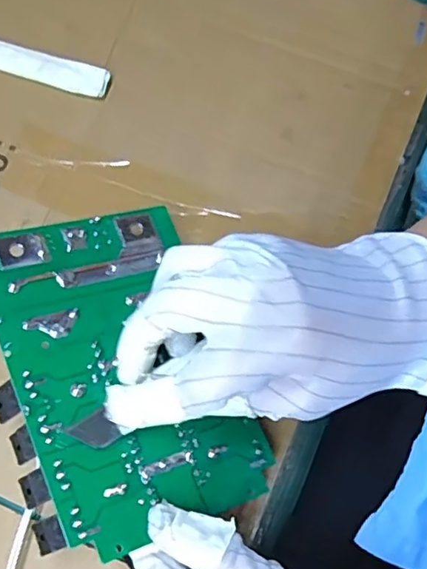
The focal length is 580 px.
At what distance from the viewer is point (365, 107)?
39.9cm

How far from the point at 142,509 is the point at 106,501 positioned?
0.02 metres

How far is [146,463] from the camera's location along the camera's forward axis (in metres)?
0.26

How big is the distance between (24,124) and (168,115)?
0.305 feet

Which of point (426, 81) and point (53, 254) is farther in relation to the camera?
point (426, 81)

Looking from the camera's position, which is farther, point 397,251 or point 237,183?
point 237,183

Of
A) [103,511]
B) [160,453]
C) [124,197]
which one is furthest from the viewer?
[124,197]

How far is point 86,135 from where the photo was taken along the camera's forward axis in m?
0.38

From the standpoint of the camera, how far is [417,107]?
1.296 ft

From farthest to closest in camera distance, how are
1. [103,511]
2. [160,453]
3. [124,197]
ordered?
[124,197], [160,453], [103,511]

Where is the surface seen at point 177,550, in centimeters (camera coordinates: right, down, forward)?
(-1.5, 11.5, 24.0)

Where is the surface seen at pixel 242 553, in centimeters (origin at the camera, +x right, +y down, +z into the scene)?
(1.3, 11.7, 24.3)

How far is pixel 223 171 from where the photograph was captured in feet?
1.24

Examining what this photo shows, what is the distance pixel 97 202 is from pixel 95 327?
0.11 metres

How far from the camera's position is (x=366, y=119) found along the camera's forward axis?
0.40 meters

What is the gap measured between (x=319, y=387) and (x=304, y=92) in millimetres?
226

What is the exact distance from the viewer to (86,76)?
0.39m

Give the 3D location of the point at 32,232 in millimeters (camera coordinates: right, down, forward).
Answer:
(-92, -26, 296)

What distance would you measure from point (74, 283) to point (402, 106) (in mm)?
243

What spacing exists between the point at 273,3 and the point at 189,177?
13.7 centimetres

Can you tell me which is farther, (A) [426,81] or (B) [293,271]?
(A) [426,81]

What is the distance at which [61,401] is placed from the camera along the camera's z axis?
26.0cm

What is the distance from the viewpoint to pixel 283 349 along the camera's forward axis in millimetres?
227
